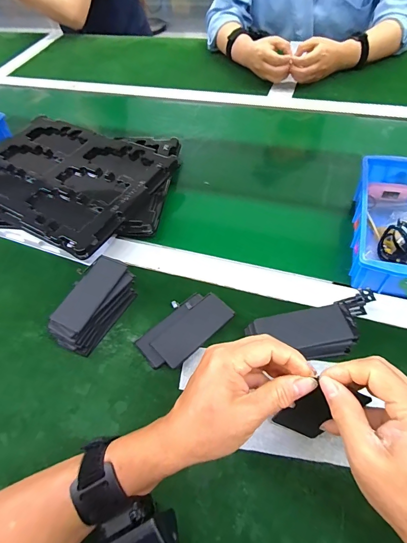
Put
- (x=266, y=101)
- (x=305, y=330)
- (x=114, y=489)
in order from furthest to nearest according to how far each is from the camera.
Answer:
(x=266, y=101) > (x=305, y=330) > (x=114, y=489)

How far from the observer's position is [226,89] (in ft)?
2.457

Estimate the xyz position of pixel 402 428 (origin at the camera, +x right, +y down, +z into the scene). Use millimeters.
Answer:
(123, 97, 205)

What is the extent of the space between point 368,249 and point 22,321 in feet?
1.497

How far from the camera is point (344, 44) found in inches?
27.35

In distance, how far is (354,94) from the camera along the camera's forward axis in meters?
0.698

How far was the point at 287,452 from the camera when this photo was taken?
316 mm

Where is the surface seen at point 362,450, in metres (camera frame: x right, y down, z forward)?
(0.102, 0.114, 0.212)

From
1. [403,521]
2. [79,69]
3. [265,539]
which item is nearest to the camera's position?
[403,521]

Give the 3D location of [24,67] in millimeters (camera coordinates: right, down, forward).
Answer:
(-490, -559, 910)

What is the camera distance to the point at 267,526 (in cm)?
28.4

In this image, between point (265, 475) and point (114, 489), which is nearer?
point (114, 489)

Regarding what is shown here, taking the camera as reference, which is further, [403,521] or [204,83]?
[204,83]

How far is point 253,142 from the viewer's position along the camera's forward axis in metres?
0.618

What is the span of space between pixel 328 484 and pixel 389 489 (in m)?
0.117

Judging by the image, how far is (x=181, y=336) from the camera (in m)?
0.388

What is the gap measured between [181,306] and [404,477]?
10.66 inches

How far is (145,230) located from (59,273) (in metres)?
0.133

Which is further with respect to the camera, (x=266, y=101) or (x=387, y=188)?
(x=266, y=101)

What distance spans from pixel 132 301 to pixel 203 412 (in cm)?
21.7

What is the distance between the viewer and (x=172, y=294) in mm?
429

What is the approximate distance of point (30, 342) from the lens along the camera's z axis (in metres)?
0.408

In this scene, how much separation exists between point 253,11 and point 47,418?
1.036 meters
